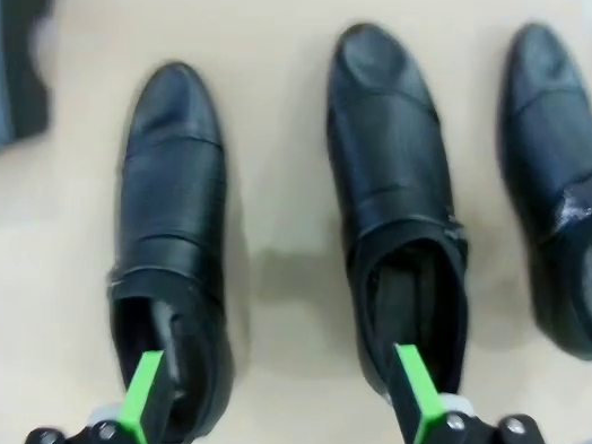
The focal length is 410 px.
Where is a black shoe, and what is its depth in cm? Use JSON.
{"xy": [167, 284], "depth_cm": 22.7}
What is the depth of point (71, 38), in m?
0.31
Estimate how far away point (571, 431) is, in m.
0.31
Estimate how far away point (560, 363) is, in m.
0.31
